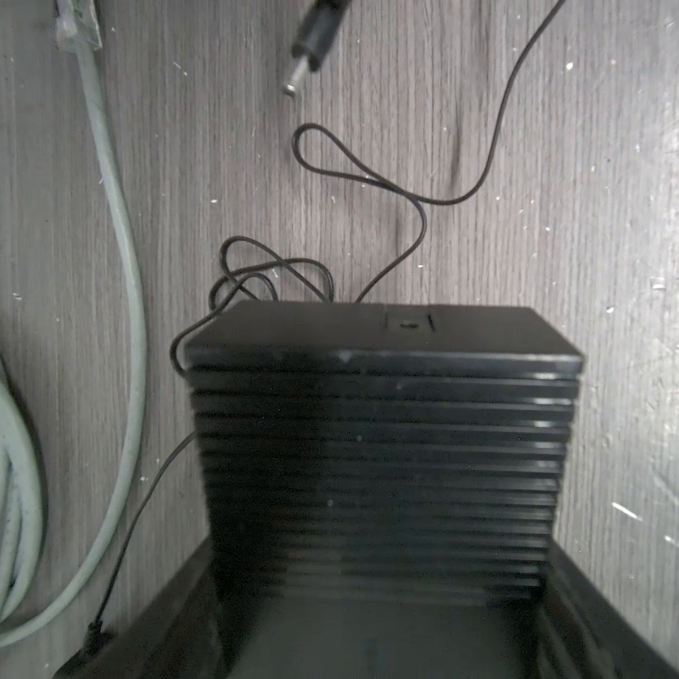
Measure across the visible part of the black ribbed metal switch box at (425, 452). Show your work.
Physical size ≈ 6.4 cm
Edges: (199, 446), (564, 457)
Size in pixels = √((564 - 199)² + (457 - 446)²) = 365 px
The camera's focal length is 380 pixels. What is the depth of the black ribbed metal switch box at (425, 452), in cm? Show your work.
Distance = focal length × physical size / size in pixels = 380 × 6.4 / 365 = 6.7 cm
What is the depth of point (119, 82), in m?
0.18
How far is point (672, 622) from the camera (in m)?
0.14
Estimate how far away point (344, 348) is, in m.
0.06
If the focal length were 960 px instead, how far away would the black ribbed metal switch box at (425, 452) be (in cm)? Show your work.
Distance = focal length × physical size / size in pixels = 960 × 6.4 / 365 = 16.8 cm
